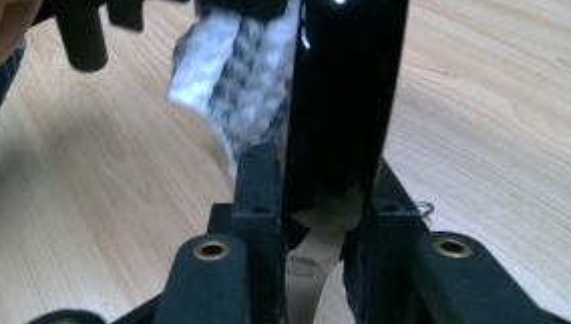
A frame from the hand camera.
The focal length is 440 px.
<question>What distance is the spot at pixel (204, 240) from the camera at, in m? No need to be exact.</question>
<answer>0.07 meters</answer>
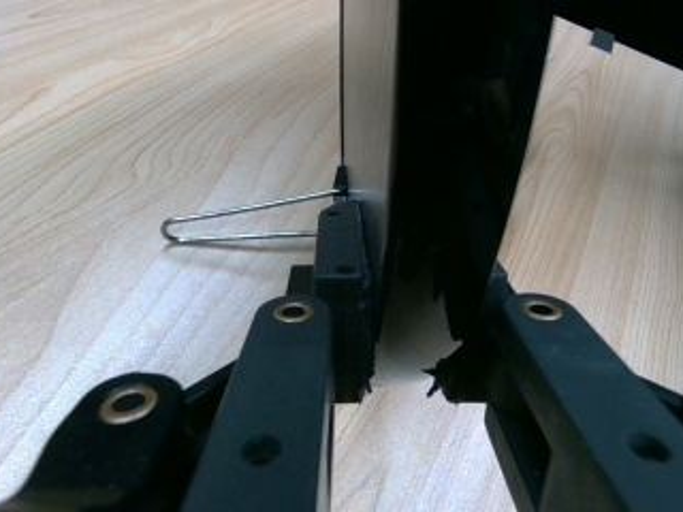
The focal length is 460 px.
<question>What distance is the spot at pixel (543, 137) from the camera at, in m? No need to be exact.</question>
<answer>0.30 meters</answer>
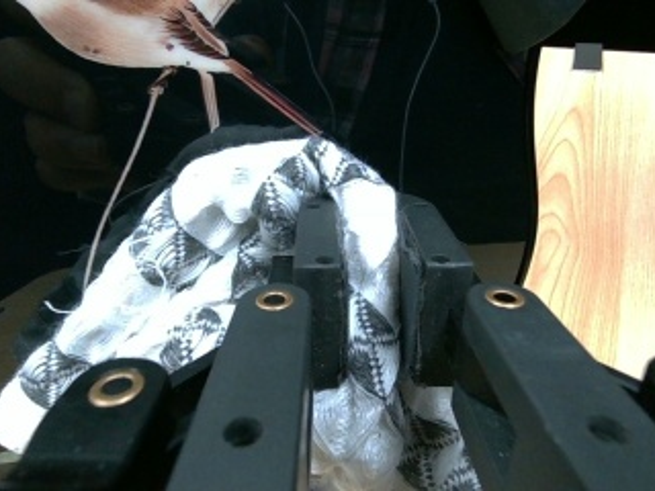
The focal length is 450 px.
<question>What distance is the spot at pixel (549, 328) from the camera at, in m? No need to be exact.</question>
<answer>0.07 meters</answer>
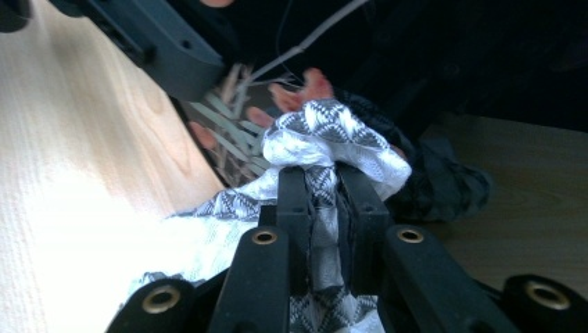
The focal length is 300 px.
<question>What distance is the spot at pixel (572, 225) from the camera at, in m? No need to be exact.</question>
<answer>0.18 meters</answer>
